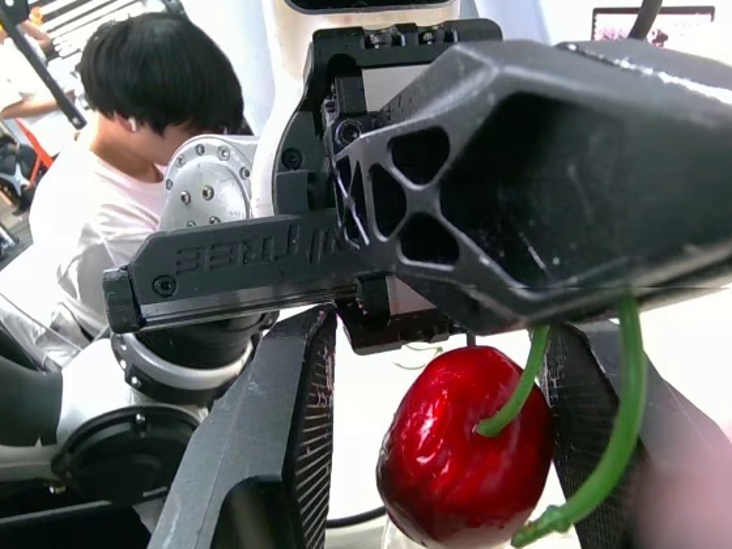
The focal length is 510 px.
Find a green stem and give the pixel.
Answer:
(621, 422)

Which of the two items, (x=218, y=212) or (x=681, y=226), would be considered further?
(x=218, y=212)

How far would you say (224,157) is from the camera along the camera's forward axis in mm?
207

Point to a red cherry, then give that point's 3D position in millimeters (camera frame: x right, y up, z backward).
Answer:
[465,450], at (14, -25, -71)

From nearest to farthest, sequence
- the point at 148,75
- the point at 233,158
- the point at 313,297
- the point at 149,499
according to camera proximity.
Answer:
the point at 313,297 < the point at 233,158 < the point at 149,499 < the point at 148,75

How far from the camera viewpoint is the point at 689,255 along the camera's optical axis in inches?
1.86

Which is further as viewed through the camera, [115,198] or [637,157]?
[115,198]

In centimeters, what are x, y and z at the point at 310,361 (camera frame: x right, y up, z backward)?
(-0.8, -1.3, -7.5)

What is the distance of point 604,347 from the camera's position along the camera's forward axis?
7.2cm

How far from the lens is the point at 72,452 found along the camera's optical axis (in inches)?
9.52

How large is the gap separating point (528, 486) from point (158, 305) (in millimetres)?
72

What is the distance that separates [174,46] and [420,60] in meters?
0.823

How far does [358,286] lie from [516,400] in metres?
0.039

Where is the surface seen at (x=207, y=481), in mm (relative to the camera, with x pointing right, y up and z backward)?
(-18, -24, -59)

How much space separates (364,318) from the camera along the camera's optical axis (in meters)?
0.101

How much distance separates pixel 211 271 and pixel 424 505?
5.7 cm

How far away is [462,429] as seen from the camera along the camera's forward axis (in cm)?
7.2

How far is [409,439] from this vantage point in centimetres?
7.4

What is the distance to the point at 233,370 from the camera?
254 mm
